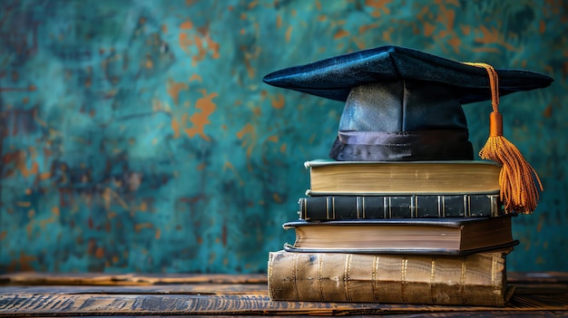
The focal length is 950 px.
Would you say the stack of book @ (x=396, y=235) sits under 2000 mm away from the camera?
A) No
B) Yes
B
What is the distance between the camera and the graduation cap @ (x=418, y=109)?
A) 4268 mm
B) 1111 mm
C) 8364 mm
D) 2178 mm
B
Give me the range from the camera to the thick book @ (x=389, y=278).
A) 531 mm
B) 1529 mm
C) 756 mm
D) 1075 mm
D
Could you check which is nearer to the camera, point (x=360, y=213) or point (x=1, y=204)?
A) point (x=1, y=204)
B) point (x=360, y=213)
B
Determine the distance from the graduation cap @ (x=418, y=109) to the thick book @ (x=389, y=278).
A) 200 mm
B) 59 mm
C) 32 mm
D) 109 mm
A
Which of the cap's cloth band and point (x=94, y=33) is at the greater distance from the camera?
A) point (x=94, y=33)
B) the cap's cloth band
A
